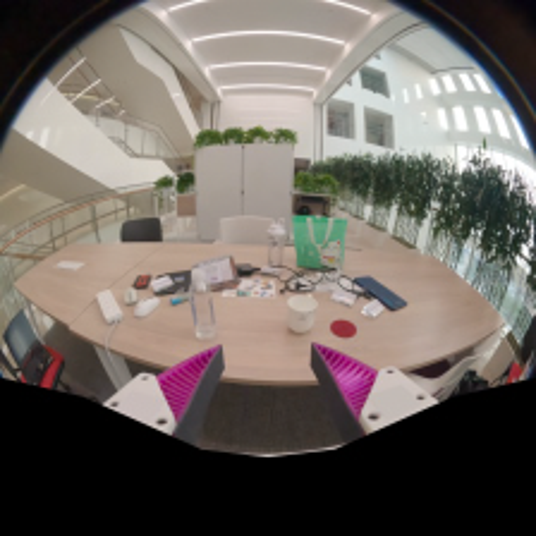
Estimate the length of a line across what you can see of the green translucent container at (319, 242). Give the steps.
Real size ≈ 24.0 cm
Opposite edges: (295, 242), (343, 242)
Size in pixels = 343 − 295 = 48 px
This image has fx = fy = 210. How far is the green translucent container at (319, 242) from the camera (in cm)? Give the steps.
Distance from the camera = focal length × real size ÷ size in pixels = 210 × 24.0 ÷ 48 = 105.0 cm
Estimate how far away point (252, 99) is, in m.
6.457
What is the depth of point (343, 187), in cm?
475.6
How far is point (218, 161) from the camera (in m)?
2.927
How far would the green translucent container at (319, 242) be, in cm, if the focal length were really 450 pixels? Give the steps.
Distance from the camera = focal length × real size ÷ size in pixels = 450 × 24.0 ÷ 48 = 225.0 cm
